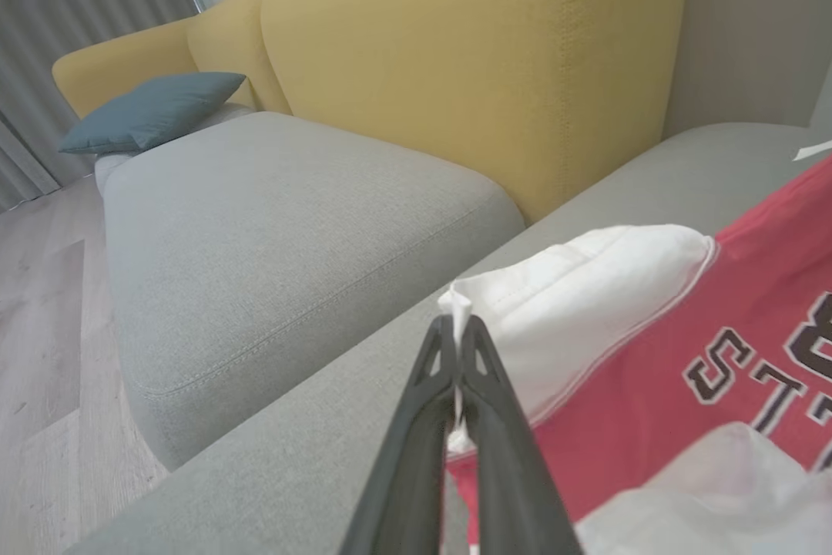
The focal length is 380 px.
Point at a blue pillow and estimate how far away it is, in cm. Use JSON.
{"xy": [147, 111], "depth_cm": 113.1}
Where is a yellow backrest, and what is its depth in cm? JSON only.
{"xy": [464, 85], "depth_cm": 58.5}
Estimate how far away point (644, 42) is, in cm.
51.4
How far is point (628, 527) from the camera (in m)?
0.167
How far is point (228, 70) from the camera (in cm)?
151.9
